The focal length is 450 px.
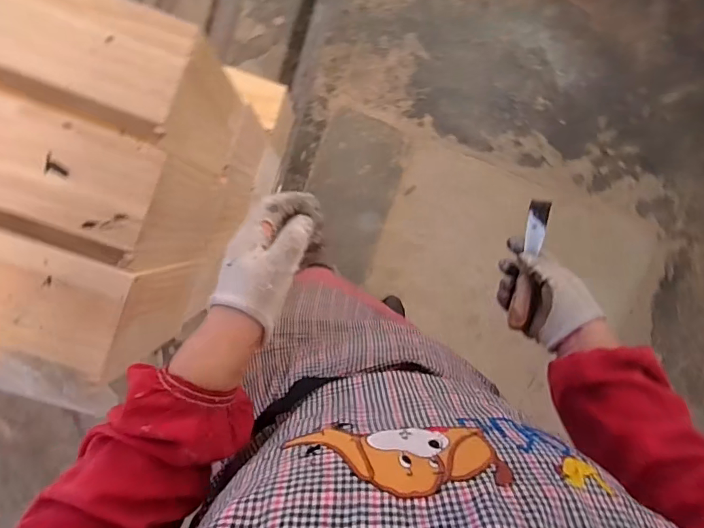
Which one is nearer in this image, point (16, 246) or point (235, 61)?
point (16, 246)

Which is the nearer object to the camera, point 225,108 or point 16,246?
point 16,246

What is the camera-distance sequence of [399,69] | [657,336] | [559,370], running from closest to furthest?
[559,370]
[399,69]
[657,336]

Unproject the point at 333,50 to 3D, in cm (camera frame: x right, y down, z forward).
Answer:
(-5.6, -67.0, 138.0)

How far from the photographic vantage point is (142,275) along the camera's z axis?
44.6 cm

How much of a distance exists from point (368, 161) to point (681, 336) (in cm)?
135.9

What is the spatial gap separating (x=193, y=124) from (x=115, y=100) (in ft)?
0.275

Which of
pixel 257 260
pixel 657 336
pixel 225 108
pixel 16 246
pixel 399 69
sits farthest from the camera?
pixel 657 336

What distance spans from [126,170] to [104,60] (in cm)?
10.2

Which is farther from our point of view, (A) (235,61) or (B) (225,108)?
(A) (235,61)

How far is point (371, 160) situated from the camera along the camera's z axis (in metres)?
1.416

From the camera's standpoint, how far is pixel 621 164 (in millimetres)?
1589

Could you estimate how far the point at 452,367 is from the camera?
484 mm

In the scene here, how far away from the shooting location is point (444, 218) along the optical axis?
1.456 metres

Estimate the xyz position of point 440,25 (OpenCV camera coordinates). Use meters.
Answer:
(0.279, -0.752, 1.369)

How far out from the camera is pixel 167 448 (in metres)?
0.312

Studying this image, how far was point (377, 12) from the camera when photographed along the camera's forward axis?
1.386 metres

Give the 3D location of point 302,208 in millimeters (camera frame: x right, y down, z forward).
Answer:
(-43, -50, 396)

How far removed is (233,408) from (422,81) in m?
1.348

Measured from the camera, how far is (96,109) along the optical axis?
41.3 centimetres

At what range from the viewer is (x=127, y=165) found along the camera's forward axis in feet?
1.348

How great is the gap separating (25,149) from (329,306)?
42.6 cm

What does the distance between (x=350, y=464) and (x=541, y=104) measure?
1644 millimetres
